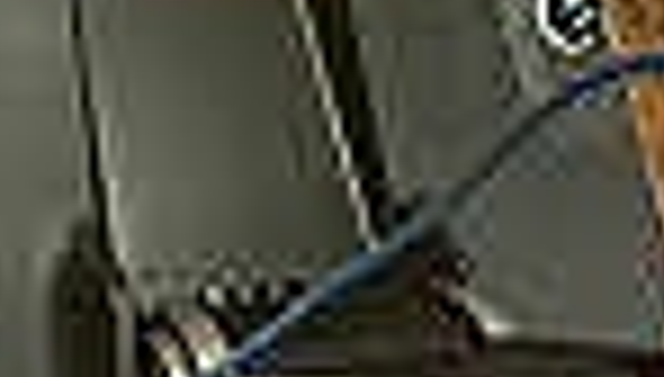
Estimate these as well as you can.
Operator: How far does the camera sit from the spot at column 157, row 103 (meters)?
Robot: The spot at column 157, row 103 sits about 0.491 meters away.
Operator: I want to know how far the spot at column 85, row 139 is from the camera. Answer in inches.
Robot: About 16.8 inches.
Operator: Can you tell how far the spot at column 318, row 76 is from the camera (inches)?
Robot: Somewhere near 22.2 inches.
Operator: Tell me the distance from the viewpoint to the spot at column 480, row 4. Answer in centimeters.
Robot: It's 61.5 centimeters away.
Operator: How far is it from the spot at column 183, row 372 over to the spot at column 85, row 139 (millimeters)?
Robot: I'd say 152 millimeters.
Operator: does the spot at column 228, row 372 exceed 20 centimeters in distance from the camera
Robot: yes
